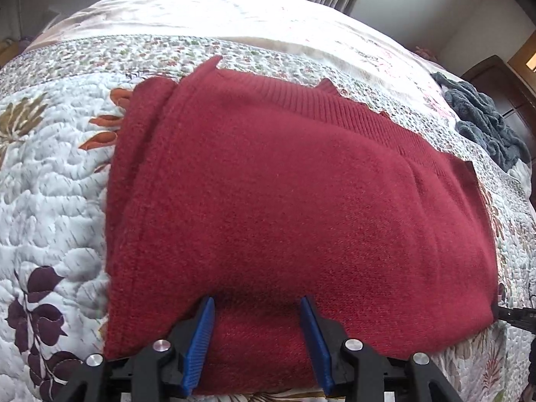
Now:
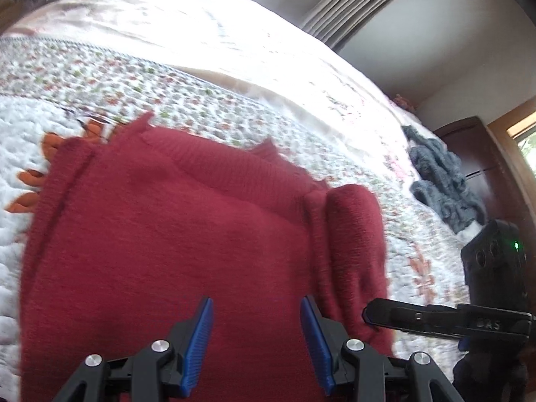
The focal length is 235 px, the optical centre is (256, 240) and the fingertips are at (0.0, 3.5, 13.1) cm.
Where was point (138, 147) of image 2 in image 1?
[217, 79]
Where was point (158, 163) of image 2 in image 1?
[241, 90]
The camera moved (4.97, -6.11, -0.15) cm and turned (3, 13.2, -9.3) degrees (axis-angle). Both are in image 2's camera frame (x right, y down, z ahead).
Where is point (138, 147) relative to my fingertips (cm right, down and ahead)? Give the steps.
Match in image 1: (217, 79)
Lens distortion: too large to triangulate
Estimated depth: about 17.2 cm
Right of the camera: about -10.2 cm
Down from the camera: about -8.0 cm
Offset = (right, down, depth) - fingertips = (-10.2, -8.0, 17.2) - (0.0, 3.5, 13.1) = (-10.2, -11.5, 4.1) cm
Is that point where the fingertips would close? no
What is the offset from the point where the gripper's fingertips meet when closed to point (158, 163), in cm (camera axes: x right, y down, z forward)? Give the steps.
Match in image 1: (241, 90)
Lens distortion: too large to triangulate
Estimated depth: about 18.3 cm
Right of the camera: about -8.5 cm
Down from the camera: about -6.7 cm
Offset = (right, down, depth) - fingertips = (-8.5, -6.7, 18.3) - (0.0, 3.5, 13.1) = (-8.5, -10.2, 5.2) cm
Is that point where the fingertips would close? no
